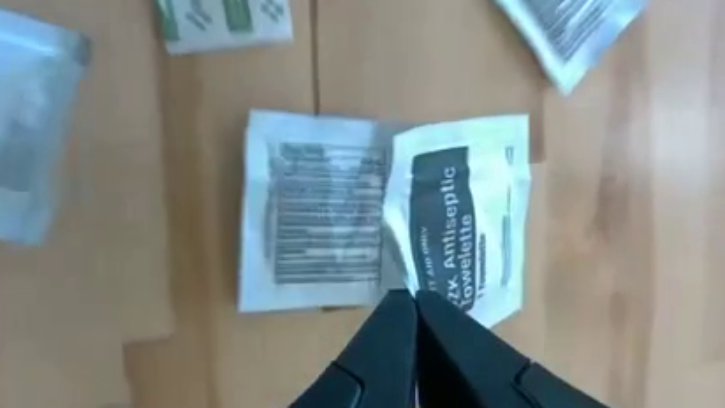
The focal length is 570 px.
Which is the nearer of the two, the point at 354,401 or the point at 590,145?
the point at 354,401

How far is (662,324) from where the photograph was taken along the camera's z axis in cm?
23.8

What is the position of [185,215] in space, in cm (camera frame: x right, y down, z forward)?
(-4.8, 0.3, 15.8)

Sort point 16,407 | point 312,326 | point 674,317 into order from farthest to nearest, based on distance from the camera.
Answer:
point 674,317, point 312,326, point 16,407

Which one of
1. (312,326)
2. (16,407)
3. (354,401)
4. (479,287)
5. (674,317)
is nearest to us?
(354,401)

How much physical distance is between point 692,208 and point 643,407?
0.087 meters

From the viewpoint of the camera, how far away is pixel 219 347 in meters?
0.164

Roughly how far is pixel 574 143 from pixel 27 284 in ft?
0.594

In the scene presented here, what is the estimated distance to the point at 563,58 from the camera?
0.203 meters

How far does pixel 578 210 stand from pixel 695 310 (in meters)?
0.085

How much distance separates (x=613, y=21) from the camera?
0.212m

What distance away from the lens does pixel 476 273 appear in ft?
0.643

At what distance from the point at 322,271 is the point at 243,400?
4.4 cm

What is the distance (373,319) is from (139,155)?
9.1 centimetres

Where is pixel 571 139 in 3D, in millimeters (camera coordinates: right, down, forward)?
(77, -24, 210)

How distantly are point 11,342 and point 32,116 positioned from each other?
0.056 meters

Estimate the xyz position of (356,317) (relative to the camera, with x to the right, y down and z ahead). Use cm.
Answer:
(-0.2, 3.6, 18.0)

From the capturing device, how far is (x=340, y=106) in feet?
0.569

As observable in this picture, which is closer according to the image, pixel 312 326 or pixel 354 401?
pixel 354 401

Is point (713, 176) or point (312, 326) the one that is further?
point (713, 176)

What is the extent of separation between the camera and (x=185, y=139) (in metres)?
0.156

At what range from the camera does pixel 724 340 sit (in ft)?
0.838

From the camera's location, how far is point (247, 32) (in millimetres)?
160
